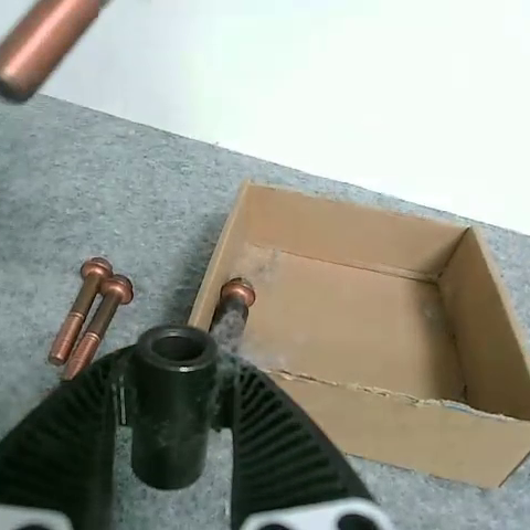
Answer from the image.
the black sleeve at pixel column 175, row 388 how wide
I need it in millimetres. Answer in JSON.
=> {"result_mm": 24}
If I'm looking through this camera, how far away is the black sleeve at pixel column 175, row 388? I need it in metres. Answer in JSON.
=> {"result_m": 0.106}
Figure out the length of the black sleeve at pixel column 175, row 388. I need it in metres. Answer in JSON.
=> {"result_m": 0.040}
